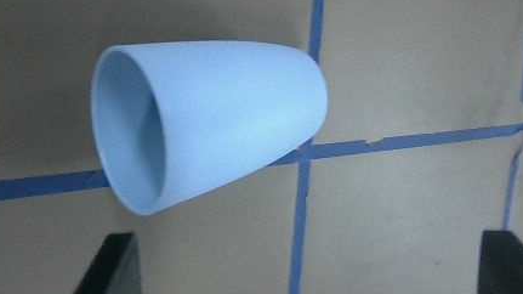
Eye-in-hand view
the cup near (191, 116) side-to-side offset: 4.4 cm left
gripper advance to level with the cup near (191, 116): 7.7 cm
